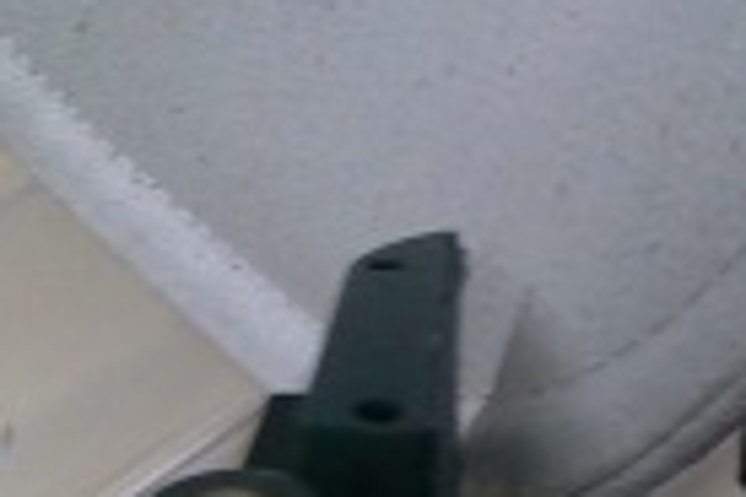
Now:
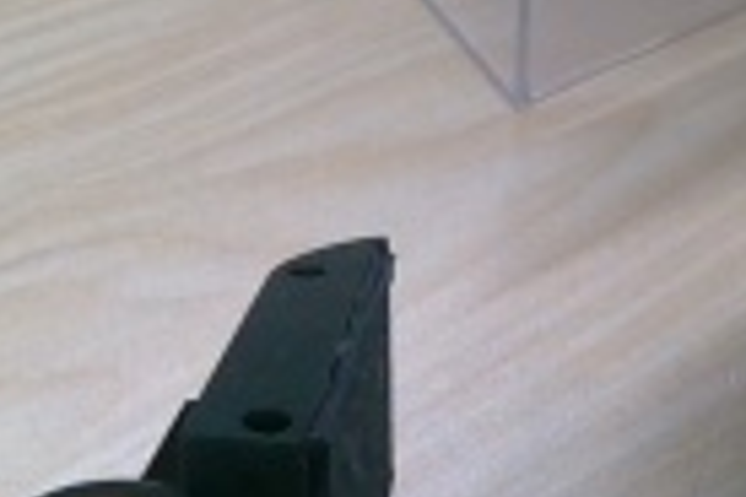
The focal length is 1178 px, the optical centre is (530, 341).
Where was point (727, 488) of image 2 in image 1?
out of view
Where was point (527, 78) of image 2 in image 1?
out of view
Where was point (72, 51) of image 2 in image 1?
out of view
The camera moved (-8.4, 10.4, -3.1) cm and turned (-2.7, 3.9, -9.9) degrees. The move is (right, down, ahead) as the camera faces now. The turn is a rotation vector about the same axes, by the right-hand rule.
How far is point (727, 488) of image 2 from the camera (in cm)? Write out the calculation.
Same point in image 1: out of view, so can't triangulate
Depth ≈ 15.9 cm
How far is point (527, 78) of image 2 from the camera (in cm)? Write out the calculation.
Same point in image 1: out of view, so can't triangulate
Depth ≈ 19.0 cm
